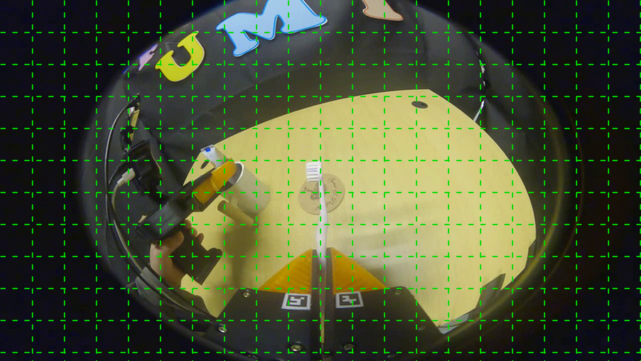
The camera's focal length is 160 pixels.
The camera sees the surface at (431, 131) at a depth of 0.33 m.
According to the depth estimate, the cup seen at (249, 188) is 0.28 m from the camera.
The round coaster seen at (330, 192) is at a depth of 0.31 m.
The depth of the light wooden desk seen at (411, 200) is 0.25 m.
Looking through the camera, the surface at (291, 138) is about 0.47 m away.
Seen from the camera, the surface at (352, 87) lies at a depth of 0.47 m.
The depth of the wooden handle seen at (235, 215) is 0.25 m.
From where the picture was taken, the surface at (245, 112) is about 0.58 m away.
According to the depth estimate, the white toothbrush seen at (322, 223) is 0.15 m from the camera.
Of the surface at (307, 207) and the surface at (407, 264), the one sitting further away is the surface at (307, 207).
